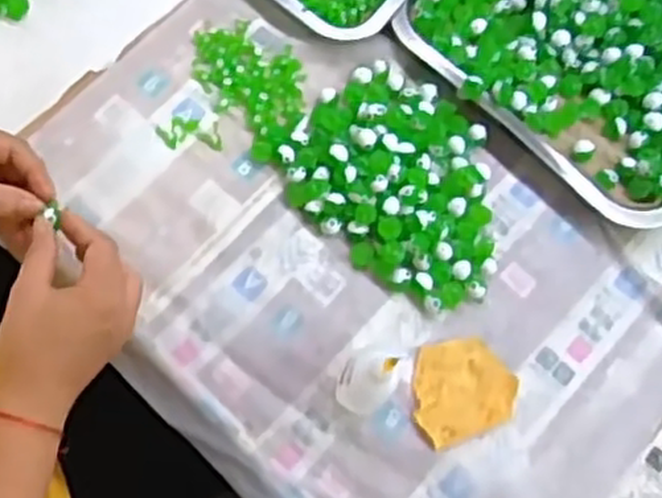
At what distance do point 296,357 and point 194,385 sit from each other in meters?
0.071

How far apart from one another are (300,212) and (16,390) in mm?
229

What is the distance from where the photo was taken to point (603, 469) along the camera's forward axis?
1.933 ft

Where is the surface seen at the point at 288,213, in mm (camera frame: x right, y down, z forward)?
(-30, -25, 613)

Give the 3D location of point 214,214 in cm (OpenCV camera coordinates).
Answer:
(-8.2, -2.4, 60.9)

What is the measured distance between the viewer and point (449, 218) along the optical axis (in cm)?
61.6

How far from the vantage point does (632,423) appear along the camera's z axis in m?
0.596

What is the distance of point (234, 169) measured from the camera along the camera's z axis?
61.8cm

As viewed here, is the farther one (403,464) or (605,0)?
(605,0)

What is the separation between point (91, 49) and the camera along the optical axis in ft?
2.067

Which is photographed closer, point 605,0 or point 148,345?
point 148,345

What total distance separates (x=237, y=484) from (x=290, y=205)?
0.191m

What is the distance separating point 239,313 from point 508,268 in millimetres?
191

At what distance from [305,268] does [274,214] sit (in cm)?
4.4

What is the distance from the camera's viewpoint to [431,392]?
0.590 metres

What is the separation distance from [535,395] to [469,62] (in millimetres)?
239

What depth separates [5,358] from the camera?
47.9 centimetres

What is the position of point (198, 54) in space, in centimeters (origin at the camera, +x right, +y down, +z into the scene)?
(-9.8, -14.4, 63.8)

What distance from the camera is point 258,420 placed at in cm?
57.5

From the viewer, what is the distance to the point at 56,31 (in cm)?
63.0

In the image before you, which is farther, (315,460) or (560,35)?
(560,35)
